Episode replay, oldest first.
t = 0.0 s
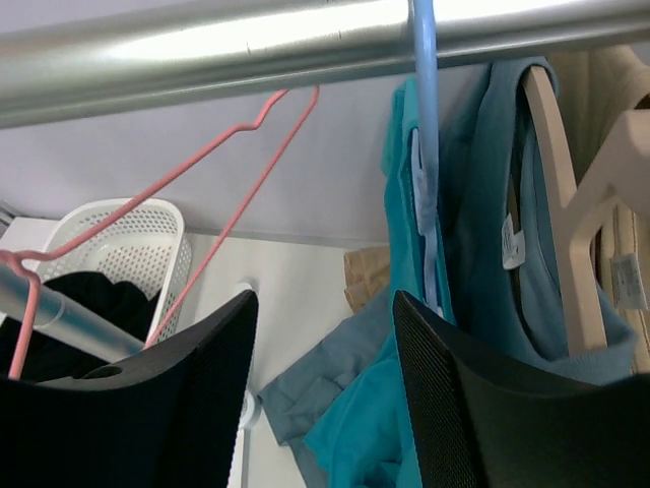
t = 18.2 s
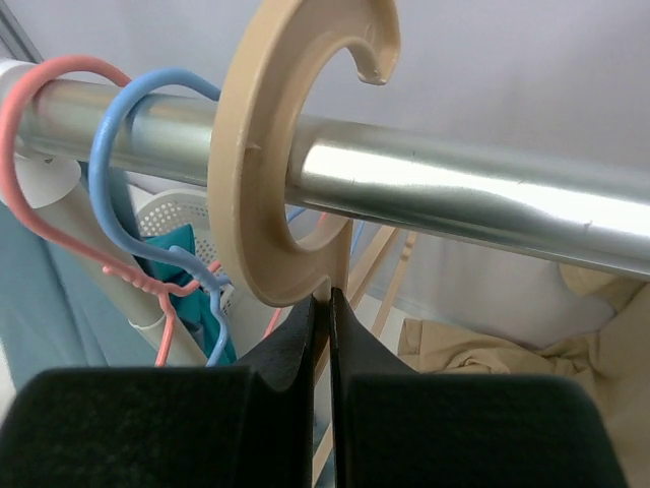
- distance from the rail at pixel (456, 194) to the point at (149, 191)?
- 84.5 centimetres
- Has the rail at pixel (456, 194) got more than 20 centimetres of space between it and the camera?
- no
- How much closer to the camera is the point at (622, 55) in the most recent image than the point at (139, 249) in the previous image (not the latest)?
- 43.8 centimetres
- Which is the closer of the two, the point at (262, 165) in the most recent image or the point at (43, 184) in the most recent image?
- the point at (262, 165) in the most recent image
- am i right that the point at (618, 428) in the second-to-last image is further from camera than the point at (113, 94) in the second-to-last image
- no
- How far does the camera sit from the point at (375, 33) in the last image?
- 10.6 centimetres
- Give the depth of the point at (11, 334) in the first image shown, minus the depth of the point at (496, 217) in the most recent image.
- 46.3 centimetres
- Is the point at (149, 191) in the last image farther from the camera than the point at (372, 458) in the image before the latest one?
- yes
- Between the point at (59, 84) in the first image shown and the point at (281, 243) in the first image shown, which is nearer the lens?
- the point at (59, 84) in the first image shown
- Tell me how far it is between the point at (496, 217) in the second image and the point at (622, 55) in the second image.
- 27.2 centimetres
